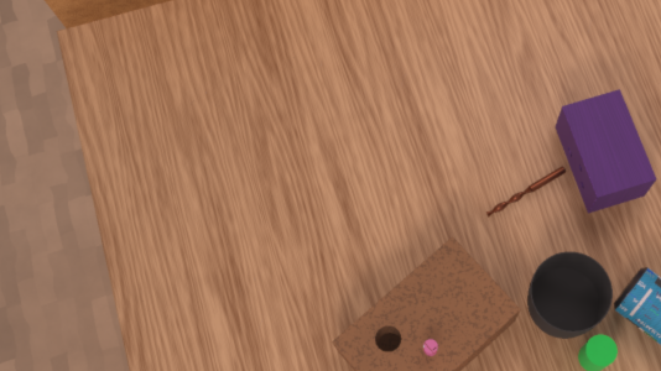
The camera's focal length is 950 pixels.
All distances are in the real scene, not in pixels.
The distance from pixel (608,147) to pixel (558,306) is 16.7 centimetres.
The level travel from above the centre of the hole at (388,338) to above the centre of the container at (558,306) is 18.1 centimetres.
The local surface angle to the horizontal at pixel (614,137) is 0 deg.
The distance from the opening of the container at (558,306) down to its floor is 5.4 centimetres.
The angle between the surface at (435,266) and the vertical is 90 deg.
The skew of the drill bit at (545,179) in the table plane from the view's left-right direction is 30 deg.
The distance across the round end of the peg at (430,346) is 1.3 centimetres.
